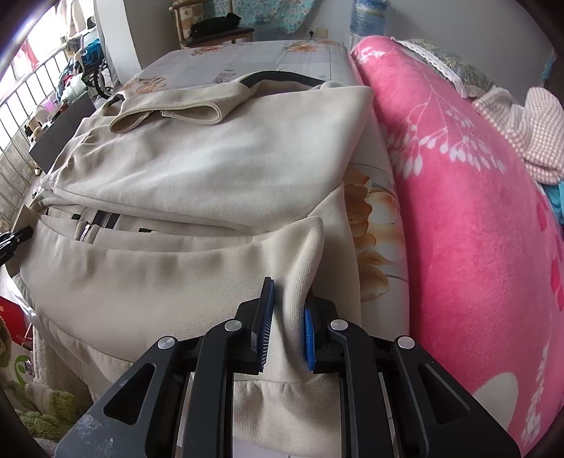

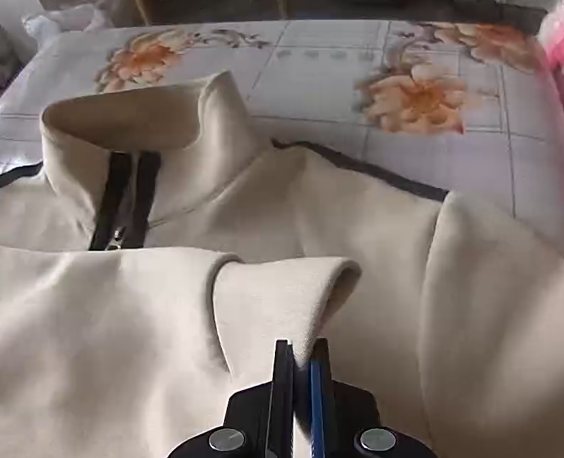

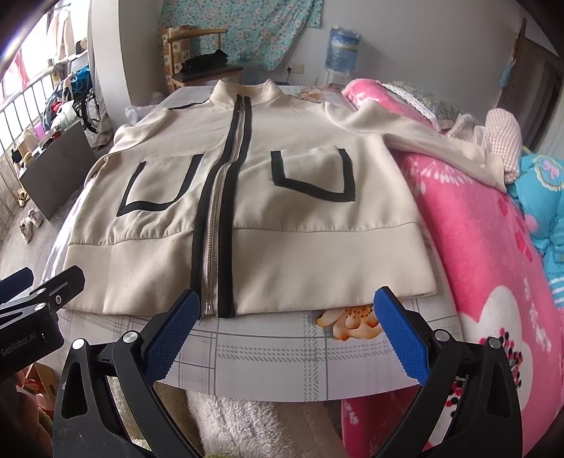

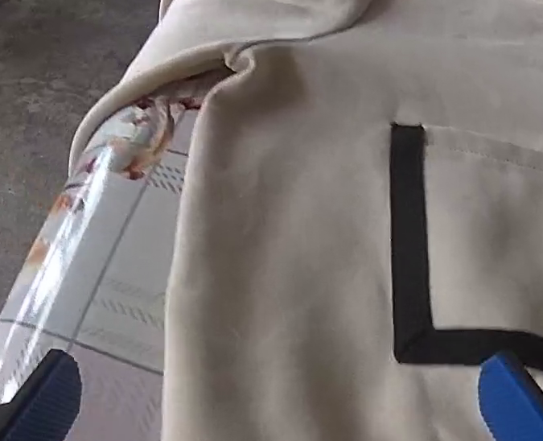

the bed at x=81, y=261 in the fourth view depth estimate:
185 millimetres
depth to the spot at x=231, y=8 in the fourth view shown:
282 millimetres
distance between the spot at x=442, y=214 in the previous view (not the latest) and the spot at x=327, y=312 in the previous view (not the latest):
240 millimetres
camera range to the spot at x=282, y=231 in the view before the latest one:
233 millimetres
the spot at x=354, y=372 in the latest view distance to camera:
157 millimetres
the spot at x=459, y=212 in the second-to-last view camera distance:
258 millimetres
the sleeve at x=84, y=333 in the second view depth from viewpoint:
207 millimetres
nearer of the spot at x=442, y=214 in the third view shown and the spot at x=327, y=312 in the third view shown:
The spot at x=327, y=312 in the third view shown
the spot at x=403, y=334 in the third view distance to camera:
72 millimetres
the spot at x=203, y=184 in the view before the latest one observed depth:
244 millimetres
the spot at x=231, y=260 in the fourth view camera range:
173 millimetres
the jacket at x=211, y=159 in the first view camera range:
157 millimetres
